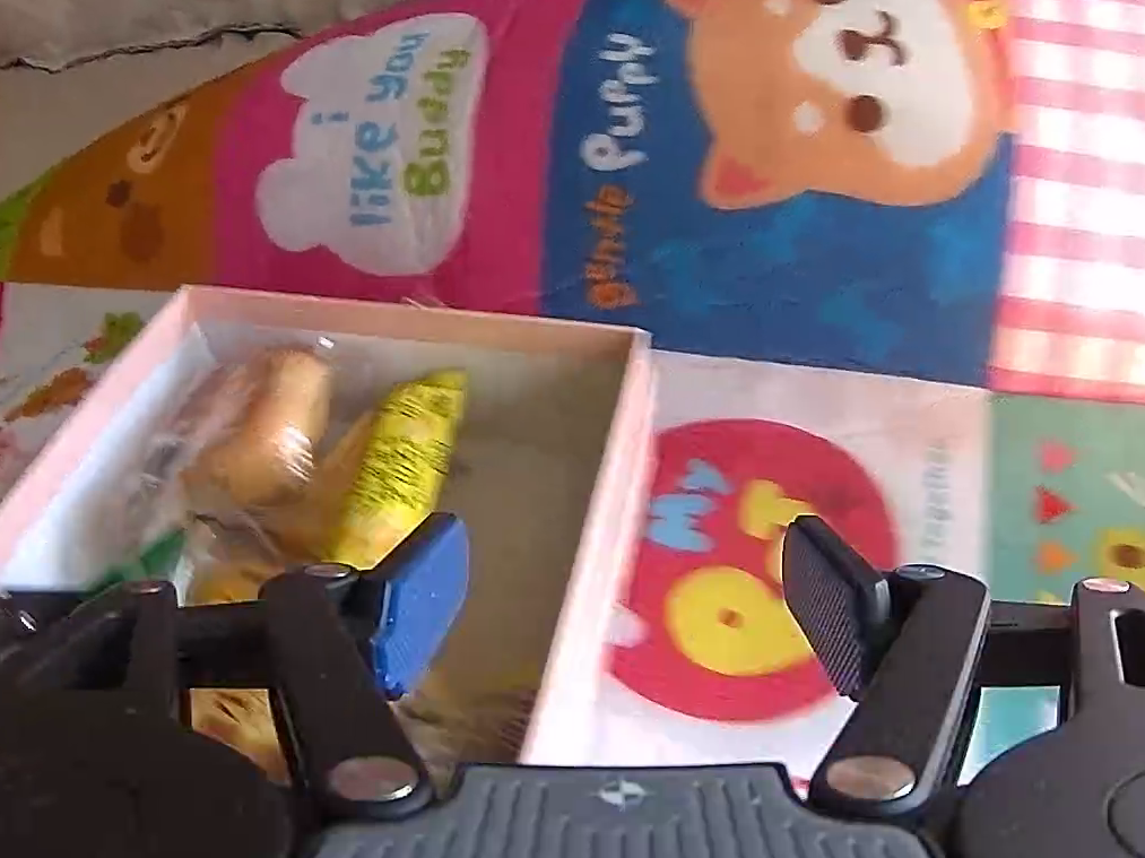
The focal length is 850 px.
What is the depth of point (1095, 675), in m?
0.067
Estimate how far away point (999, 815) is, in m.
0.050
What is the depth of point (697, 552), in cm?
29.8
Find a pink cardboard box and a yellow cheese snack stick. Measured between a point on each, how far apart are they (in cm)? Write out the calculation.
Pink cardboard box: pixel (556, 433), depth ≈ 33.0 cm
Yellow cheese snack stick: pixel (399, 478), depth ≈ 25.6 cm
Difference across the image ≈ 4.4 cm
Depth difference = 33.0 − 25.6 = 7.4 cm
Straight-line distance = √(difference across the image² + depth difference²) = √(4.4² + 7.4²) = 8.6 cm
